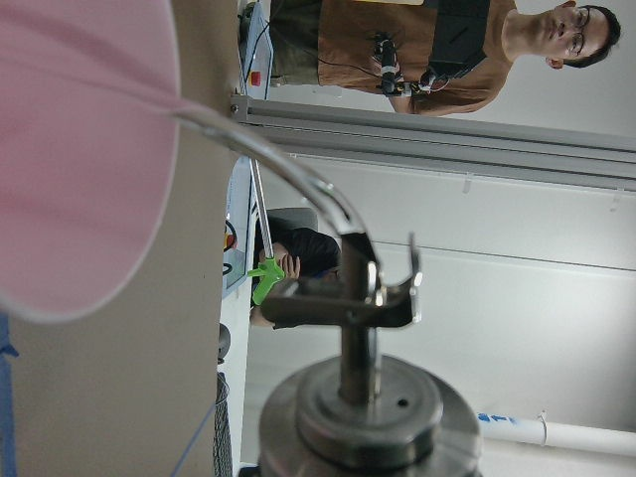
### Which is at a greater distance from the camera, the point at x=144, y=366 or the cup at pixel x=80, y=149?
The point at x=144, y=366.

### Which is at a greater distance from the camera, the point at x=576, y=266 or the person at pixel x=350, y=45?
The point at x=576, y=266.

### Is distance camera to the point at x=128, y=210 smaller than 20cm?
Yes.

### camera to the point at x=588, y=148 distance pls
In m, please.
0.543m.

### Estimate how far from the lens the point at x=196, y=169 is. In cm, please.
48.7cm.

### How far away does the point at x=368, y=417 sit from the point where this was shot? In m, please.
0.178m.

